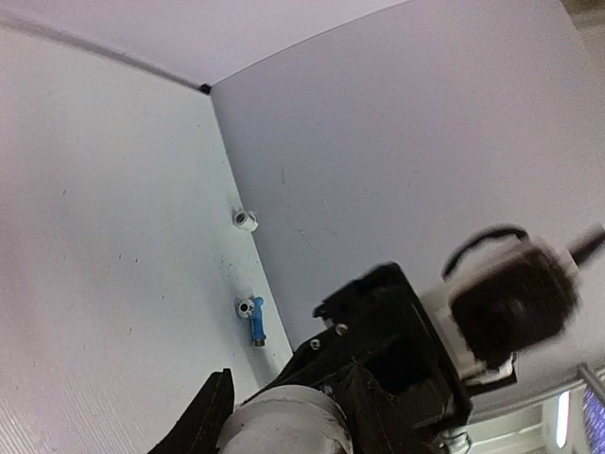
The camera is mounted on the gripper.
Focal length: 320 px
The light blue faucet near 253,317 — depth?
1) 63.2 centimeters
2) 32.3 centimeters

1

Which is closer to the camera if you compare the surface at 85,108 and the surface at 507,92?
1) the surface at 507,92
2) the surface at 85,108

2

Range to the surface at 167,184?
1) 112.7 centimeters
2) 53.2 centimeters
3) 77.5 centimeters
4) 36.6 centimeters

2

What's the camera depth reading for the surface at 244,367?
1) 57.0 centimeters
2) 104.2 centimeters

1

